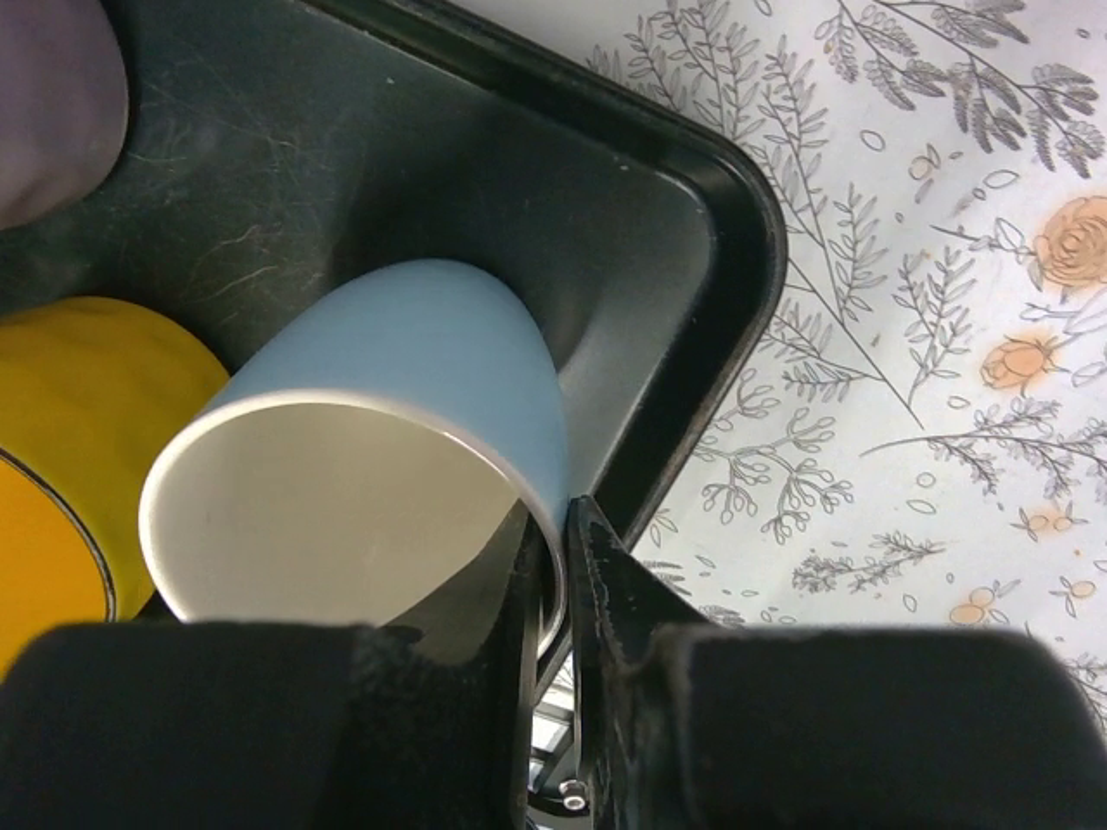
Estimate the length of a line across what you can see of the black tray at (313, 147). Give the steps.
Actual size ≈ 18.8 cm
Edges: (132, 126), (748, 350)
Size in pixels = √((748 − 132)² + (350 − 126)²) = 655 px
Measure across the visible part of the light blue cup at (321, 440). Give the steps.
Actual size ≈ 7.0 cm
Edges: (183, 429), (568, 461)
Size in pixels = √((568 − 183)² + (461 − 429)²) = 386 px
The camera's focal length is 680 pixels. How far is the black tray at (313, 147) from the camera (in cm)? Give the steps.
Distance from the camera = focal length × actual size ÷ size in pixels = 680 × 18.8 ÷ 655 = 19.5 cm
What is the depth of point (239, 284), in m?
0.213
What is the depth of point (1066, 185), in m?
0.191
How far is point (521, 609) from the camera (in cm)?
8.2
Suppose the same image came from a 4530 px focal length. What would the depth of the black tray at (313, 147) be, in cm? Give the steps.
Distance from the camera = focal length × actual size ÷ size in pixels = 4530 × 18.8 ÷ 655 = 130.0 cm
